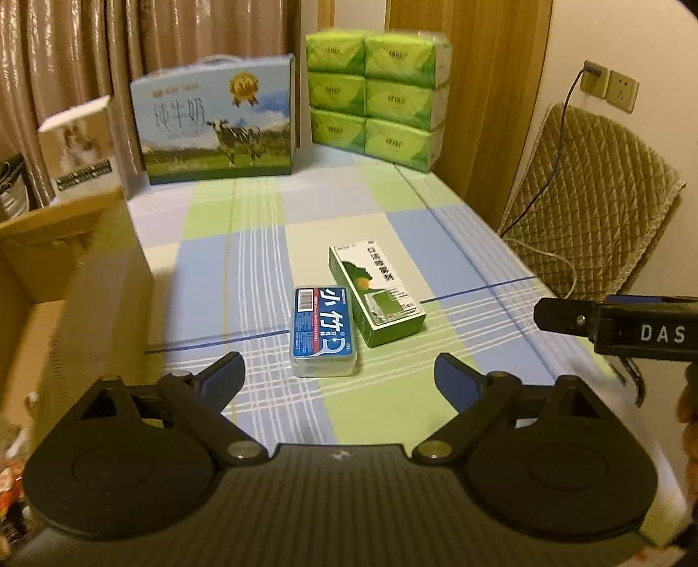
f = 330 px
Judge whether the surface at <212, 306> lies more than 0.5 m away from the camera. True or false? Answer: false
